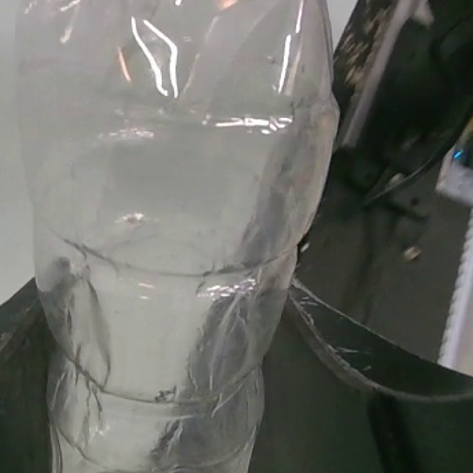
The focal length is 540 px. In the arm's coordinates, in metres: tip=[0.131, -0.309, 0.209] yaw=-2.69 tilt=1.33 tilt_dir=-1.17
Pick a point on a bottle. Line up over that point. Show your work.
Bottle: pixel (166, 202)
Going straight down, the gripper lands at: (166, 273)
Offset right in the image ≈ -0.010 m
Offset up in the image ≈ -0.004 m
Image right, in the arm's axes = (cos(yaw), sin(yaw)) = (cos(-2.69), sin(-2.69)) = (-0.900, -0.436)
Image up, in the arm's axes = (-sin(yaw), cos(yaw)) = (0.436, -0.900)
Move = offset right * image right + offset up * image up = -0.010 * (-0.900, -0.436) + (-0.004) * (0.436, -0.900) = (0.007, 0.008) m
Goal = tip + move = (0.131, -0.309) + (0.007, 0.008) = (0.138, -0.301) m
Length of the move = sqrt(0.007^2 + 0.008^2) = 0.011 m
Lined up already (within 0.02 m)? 0.011 < 0.02, so yes
